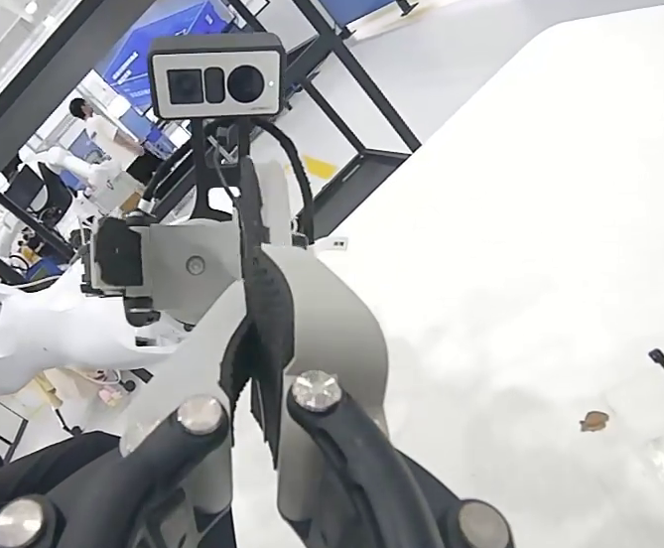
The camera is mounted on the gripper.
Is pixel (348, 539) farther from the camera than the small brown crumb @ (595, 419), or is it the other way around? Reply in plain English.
The small brown crumb @ (595, 419) is more distant.
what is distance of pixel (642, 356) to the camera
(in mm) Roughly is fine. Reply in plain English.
It's roughly 261mm from the lens.
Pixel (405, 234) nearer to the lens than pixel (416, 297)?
no
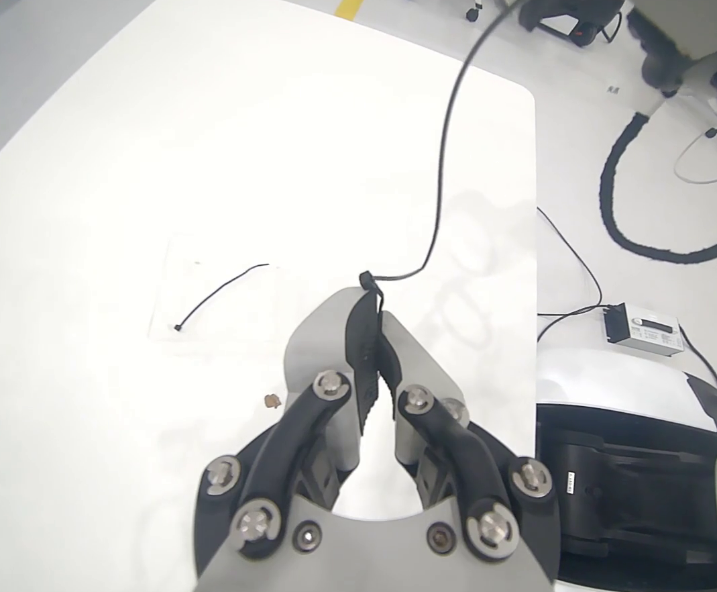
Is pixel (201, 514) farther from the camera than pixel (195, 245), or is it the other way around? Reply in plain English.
Pixel (195, 245) is more distant.
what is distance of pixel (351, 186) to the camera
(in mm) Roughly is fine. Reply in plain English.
It's roughly 372mm from the lens.
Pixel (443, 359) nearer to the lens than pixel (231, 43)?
yes
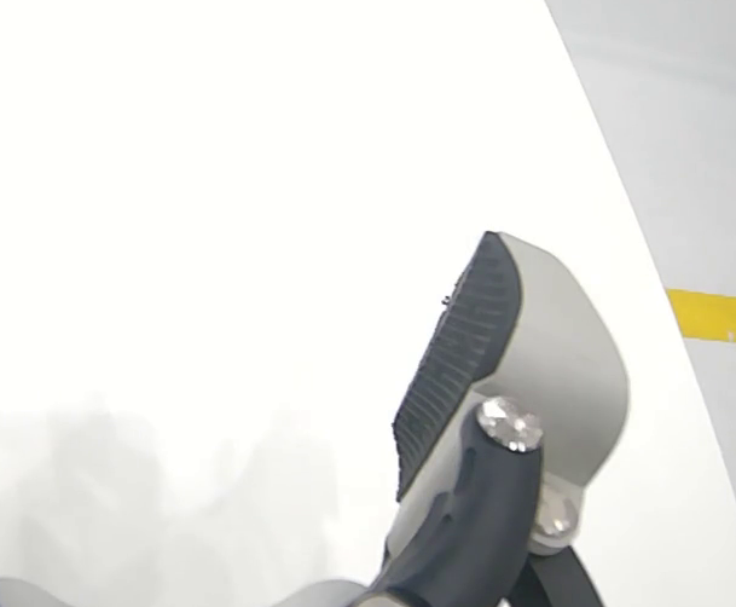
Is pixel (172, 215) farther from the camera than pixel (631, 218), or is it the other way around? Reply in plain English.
Pixel (631, 218) is more distant.
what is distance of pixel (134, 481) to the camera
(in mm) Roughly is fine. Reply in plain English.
It's roughly 179mm from the lens.
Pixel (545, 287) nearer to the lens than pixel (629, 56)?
yes
